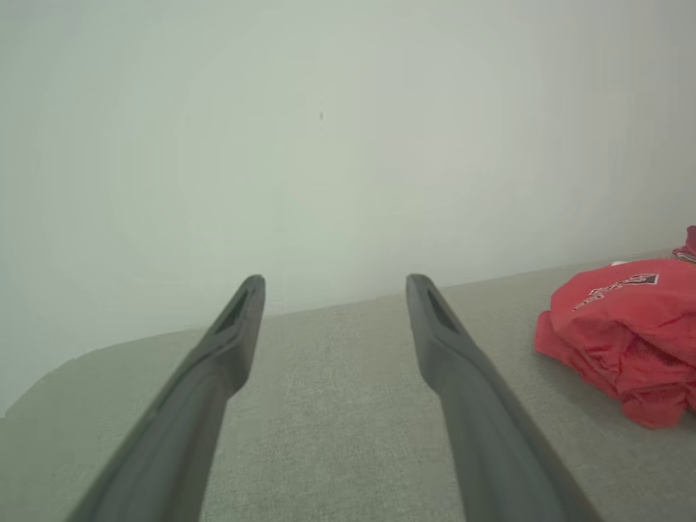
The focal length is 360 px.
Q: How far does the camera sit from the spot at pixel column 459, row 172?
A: about 63.4cm
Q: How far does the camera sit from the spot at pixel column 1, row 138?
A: about 51.3cm
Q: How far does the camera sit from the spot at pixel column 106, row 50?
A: about 50.0cm
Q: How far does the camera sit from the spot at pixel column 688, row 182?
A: about 70.4cm
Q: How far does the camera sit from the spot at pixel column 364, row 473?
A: about 24.1cm
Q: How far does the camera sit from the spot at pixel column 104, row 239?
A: about 58.2cm
